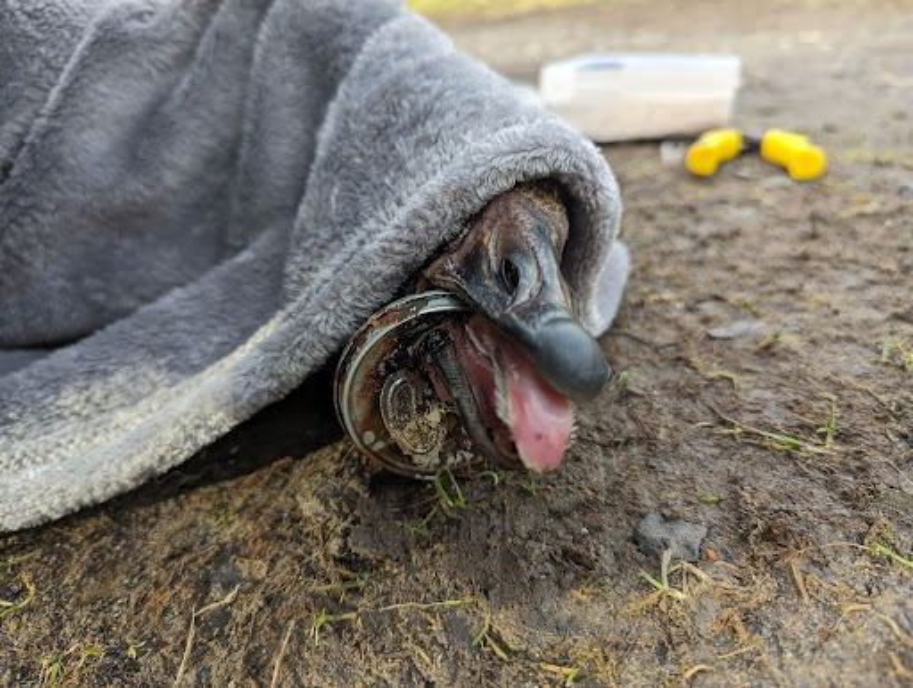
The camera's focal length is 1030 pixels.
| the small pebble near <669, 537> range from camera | 15.6 inches |
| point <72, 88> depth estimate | 18.5 inches |
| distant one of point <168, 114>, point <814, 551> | point <168, 114> |
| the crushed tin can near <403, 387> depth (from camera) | 15.4 inches |
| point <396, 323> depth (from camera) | 15.0 inches |
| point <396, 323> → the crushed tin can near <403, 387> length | 1.0 inches |
